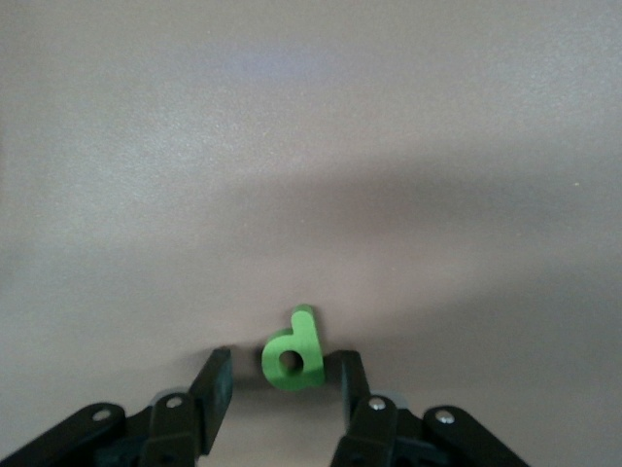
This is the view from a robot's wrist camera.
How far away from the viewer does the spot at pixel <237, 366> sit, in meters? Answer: 0.159m.
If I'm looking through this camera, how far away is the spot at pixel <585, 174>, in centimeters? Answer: 14.0cm.
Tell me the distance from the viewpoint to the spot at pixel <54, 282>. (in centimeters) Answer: 15.7cm.
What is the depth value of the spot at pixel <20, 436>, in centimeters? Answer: 16.9cm.
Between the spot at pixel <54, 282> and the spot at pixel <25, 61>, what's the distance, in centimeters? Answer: 8.8cm.
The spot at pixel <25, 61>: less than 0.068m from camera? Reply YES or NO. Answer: NO.
